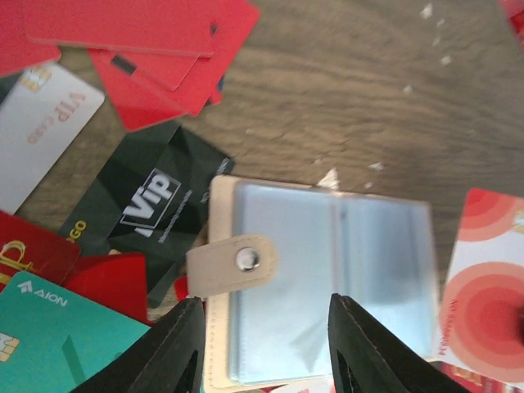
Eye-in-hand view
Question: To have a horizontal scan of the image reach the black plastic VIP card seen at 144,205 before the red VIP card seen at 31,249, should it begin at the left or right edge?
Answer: right

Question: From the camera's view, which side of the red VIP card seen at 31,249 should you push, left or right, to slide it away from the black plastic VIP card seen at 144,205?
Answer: right

